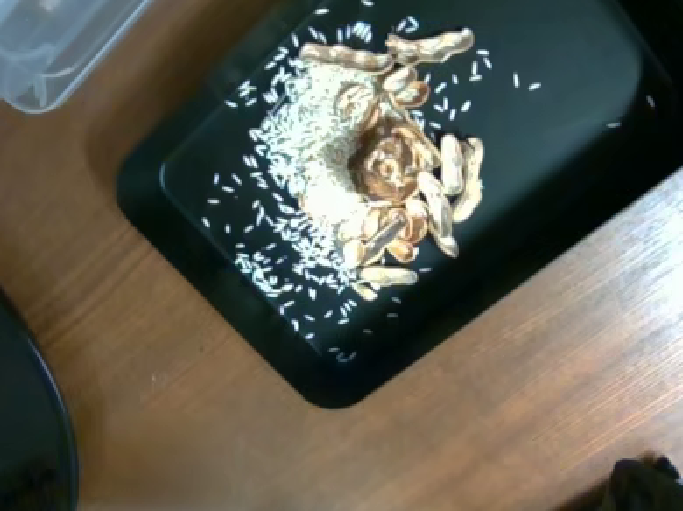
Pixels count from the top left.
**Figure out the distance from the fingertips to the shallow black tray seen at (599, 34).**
Approximately 28.5 cm.

